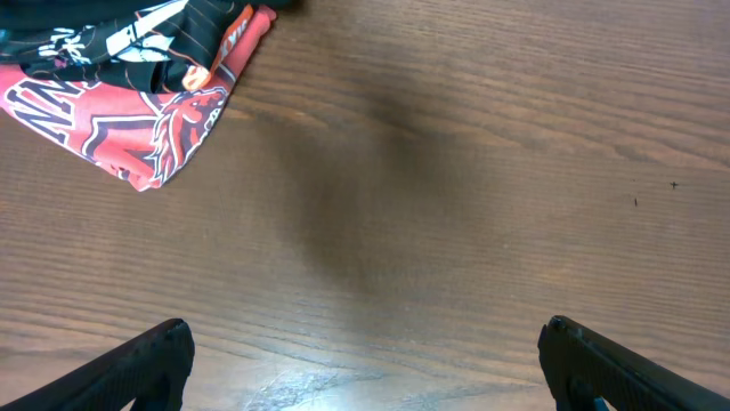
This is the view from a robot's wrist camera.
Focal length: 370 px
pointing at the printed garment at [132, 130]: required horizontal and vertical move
6.7 in left and 0.2 in up.
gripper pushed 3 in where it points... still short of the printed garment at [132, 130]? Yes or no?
Yes
